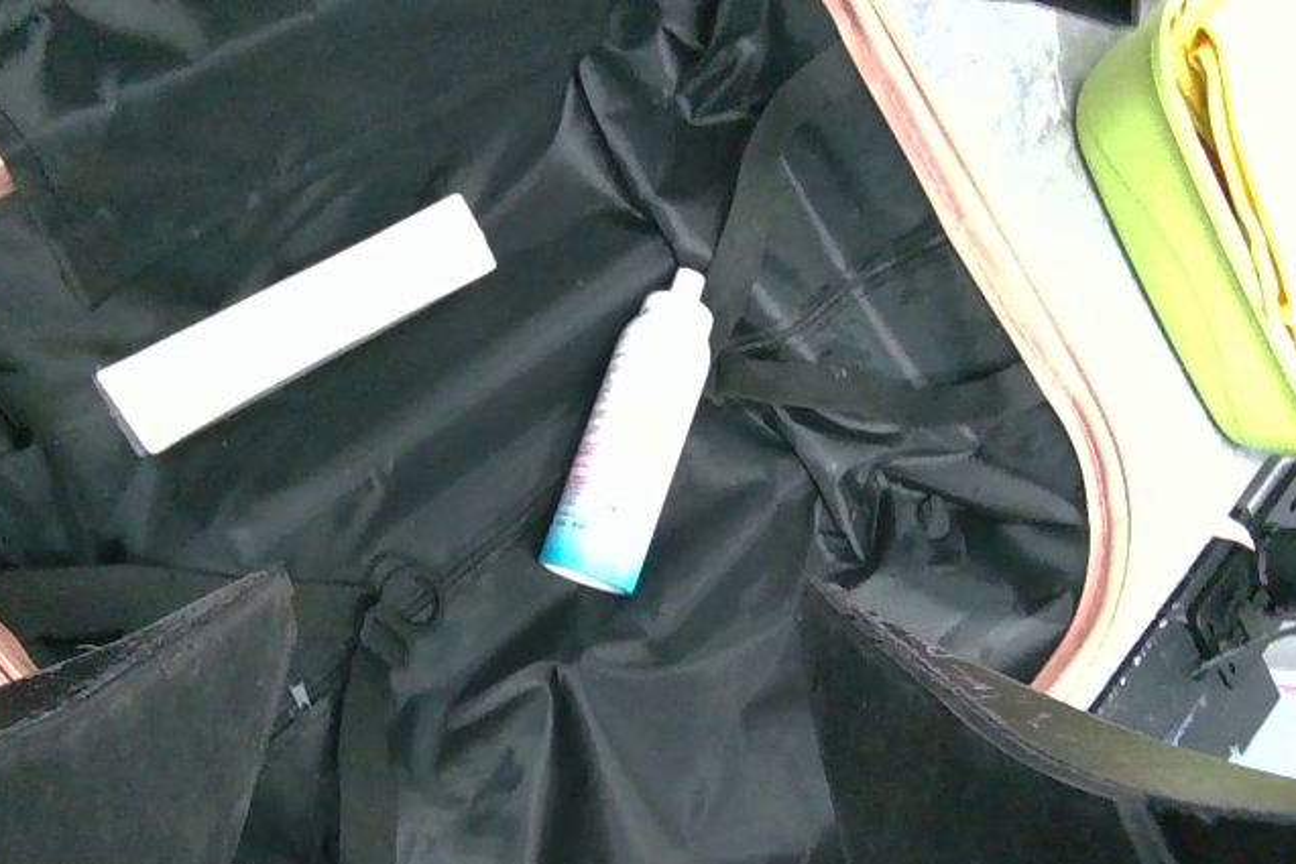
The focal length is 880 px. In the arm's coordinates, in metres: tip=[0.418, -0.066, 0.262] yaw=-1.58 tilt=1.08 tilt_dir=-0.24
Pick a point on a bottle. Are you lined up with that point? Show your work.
Bottle: pixel (660, 364)
Going straight down, the gripper lands at: (341, 608)
Offset right in the picture ~ 0.135 m
Offset up in the picture ~ 0.113 m
Picture right, in the arm's axes = (cos(yaw), sin(yaw)) = (cos(-1.58), sin(-1.58)) = (-0.009, -1.000)
Picture up, in the arm's axes = (-sin(yaw), cos(yaw)) = (1.000, -0.009)
Move = offset right * picture right + offset up * picture up = 0.135 * (-0.009, -1.000) + 0.113 * (1.000, -0.009) = (0.112, -0.136) m
Target = tip + move = (0.418, -0.066) + (0.112, -0.136) = (0.530, -0.202) m
Length of the move = sqrt(0.112**2 + (-0.136)**2) = 0.176 m
Lined up (within 0.02 m)? 0.176 >= 0.02, so no
